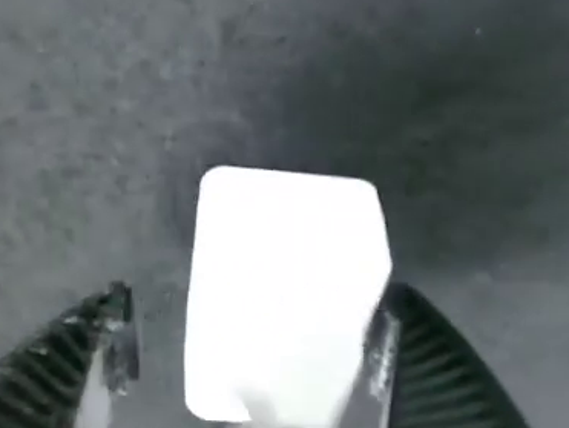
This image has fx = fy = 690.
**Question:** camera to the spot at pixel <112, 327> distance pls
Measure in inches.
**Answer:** 4.5

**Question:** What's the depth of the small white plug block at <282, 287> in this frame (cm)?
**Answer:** 10.7

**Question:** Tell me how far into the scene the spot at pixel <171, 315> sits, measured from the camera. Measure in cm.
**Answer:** 14.0

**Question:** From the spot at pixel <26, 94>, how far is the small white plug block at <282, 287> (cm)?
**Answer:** 5.0

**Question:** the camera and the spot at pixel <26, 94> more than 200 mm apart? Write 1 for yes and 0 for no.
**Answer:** 0

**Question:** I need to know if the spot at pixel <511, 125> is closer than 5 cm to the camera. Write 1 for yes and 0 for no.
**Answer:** 0

